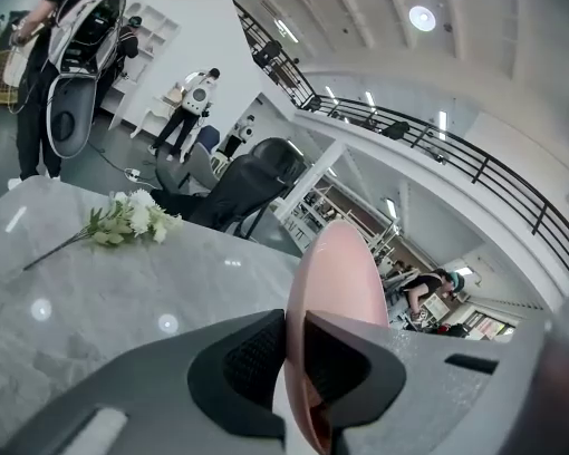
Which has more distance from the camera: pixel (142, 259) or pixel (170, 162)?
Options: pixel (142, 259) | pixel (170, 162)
pixel (170, 162)
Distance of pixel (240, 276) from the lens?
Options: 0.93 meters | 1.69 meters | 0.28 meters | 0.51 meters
0.51 meters
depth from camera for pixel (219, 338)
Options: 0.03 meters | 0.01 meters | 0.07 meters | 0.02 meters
0.07 meters
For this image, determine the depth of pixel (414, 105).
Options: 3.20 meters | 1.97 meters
3.20 meters
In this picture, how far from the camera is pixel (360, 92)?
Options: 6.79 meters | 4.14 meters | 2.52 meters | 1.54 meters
4.14 meters
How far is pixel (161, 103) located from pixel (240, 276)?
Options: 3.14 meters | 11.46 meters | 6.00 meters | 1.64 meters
3.14 meters
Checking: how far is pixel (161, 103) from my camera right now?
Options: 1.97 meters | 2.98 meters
1.97 meters
